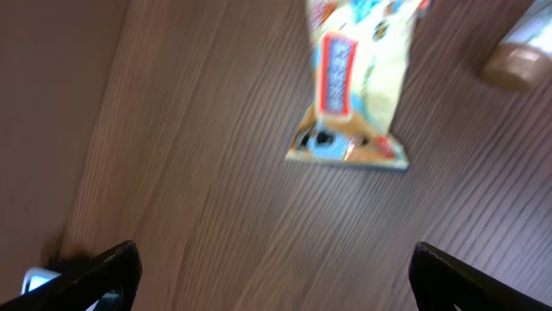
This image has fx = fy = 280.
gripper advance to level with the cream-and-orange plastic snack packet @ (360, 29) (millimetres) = 291
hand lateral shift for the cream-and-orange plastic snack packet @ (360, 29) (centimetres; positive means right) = 10.2
